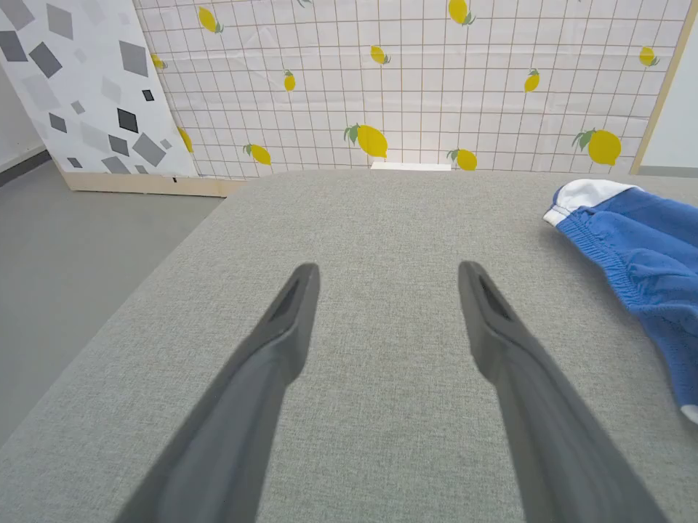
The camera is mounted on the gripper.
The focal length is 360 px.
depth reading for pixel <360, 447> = 207 mm.
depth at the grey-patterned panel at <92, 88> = 1042 mm.
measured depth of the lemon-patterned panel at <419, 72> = 826 mm.
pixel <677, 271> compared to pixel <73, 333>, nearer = Pixel <677, 271>.
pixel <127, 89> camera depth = 1021 mm.
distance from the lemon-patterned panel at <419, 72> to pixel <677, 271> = 763 mm.
